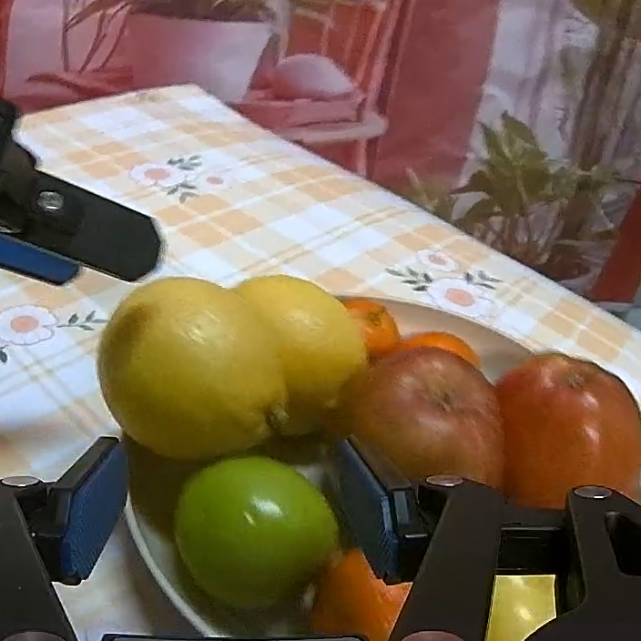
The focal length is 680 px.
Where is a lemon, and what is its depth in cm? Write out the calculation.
Pixel: (319, 342)
Endpoints: (286, 276), (330, 411)
Size in pixels = √((330 − 286)² + (411 − 276)²) = 142 px
Real size ≈ 5.3 cm
Distance from the camera = focal length × real size / size in pixels = 680 × 5.3 / 142 = 25.4 cm
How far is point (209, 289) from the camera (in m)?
0.212
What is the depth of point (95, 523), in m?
0.106
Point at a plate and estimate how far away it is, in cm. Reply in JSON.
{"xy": [157, 478], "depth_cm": 20.6}
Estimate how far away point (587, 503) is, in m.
0.084
